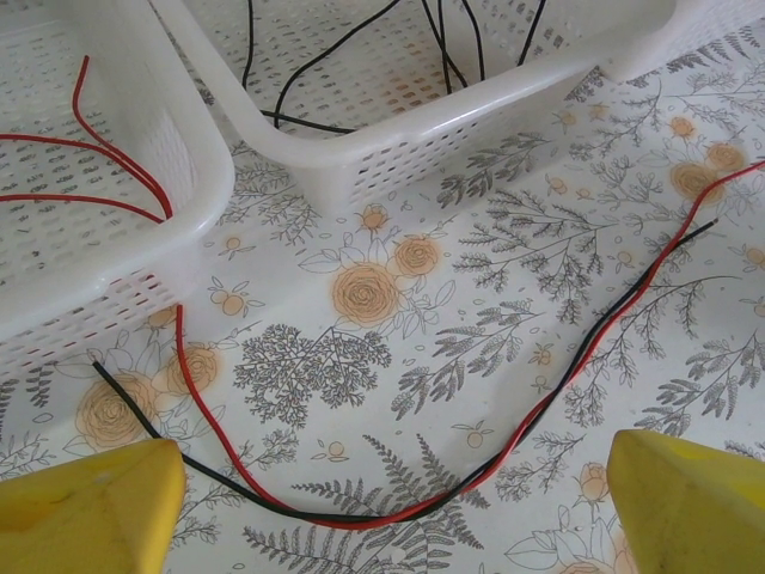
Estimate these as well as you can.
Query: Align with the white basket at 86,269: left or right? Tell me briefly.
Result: With the gripper as reference, the white basket at 86,269 sits to the left.
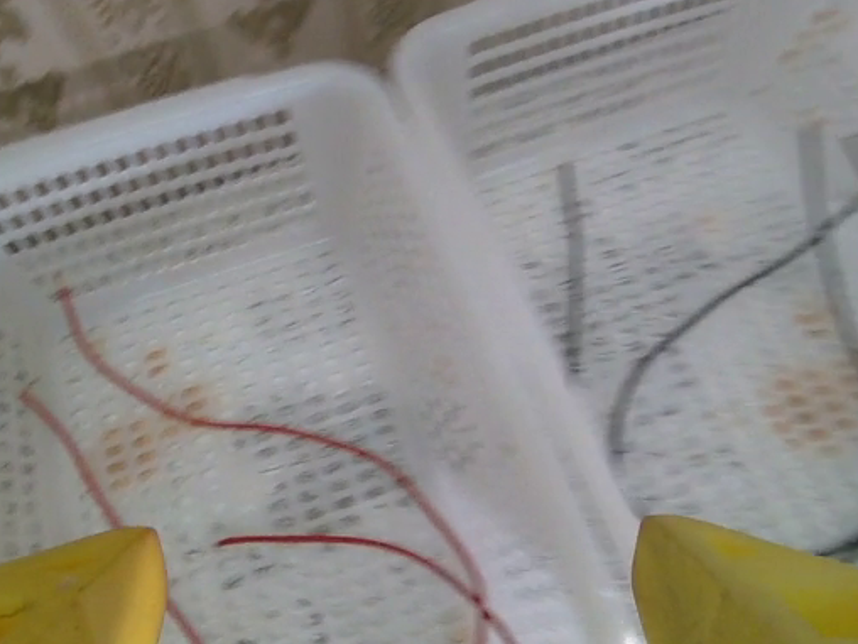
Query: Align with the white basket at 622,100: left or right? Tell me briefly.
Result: With the gripper as reference, the white basket at 622,100 sits to the right.
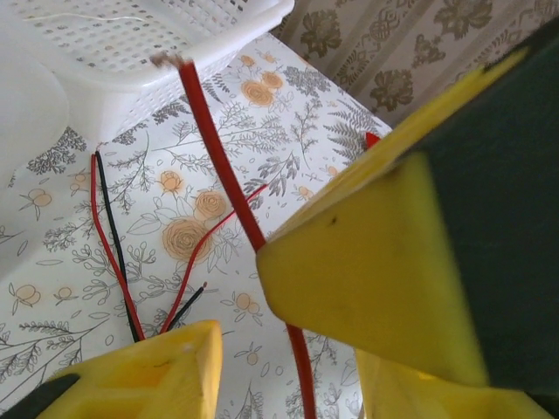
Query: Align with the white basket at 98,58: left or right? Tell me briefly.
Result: With the gripper as reference, the white basket at 98,58 sits to the left.
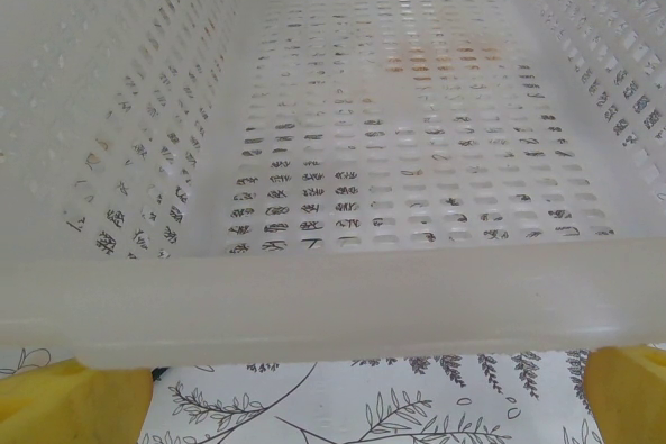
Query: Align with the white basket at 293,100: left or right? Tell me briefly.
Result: With the gripper as reference, the white basket at 293,100 sits to the left.
